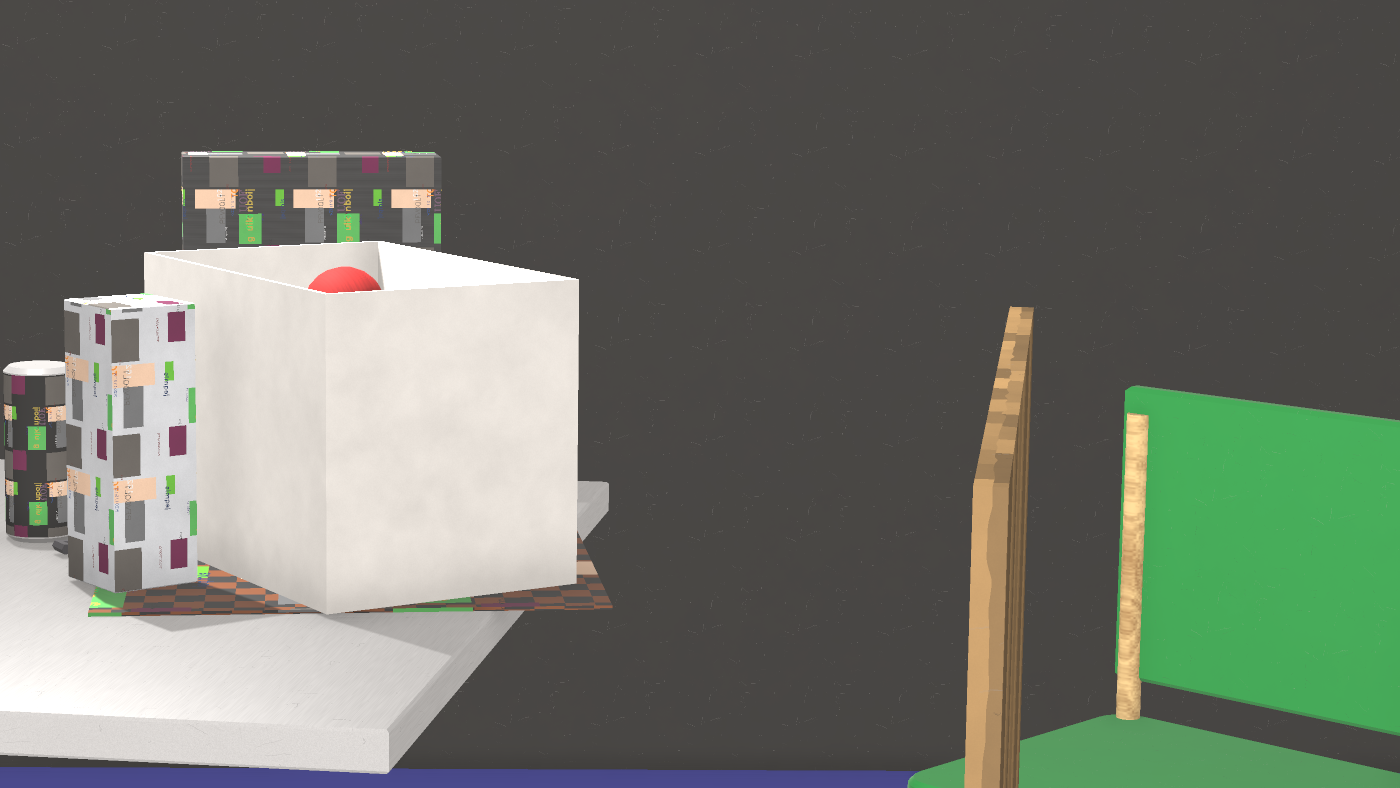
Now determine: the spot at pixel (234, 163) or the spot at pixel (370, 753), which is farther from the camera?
spot at pixel (234, 163)
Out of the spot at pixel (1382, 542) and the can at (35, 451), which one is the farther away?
spot at pixel (1382, 542)
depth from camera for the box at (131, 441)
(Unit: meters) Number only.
2.11
